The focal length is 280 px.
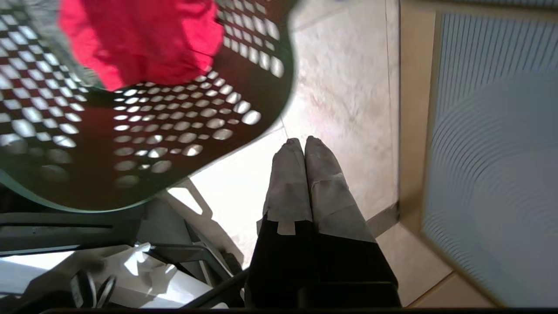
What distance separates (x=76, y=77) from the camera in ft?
1.459

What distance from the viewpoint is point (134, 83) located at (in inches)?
19.07

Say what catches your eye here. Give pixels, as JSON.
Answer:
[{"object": "ribbed panel", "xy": [493, 165]}]

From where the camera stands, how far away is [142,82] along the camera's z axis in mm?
487

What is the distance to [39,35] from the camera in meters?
0.407
